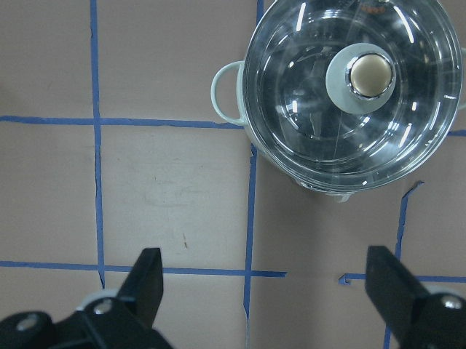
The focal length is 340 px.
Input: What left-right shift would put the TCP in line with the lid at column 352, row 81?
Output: 8.8 cm to the right, roughly.
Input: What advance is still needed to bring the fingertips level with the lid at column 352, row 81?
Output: Around 17.7 cm forward.
